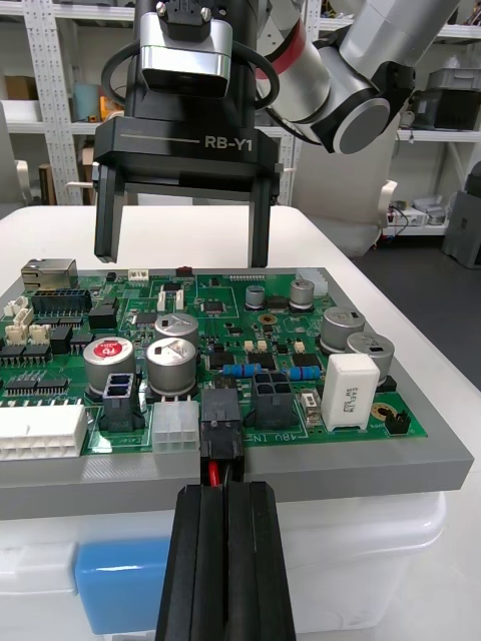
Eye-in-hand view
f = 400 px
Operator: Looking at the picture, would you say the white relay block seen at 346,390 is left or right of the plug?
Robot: right
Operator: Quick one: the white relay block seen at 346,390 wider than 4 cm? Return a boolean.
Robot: false
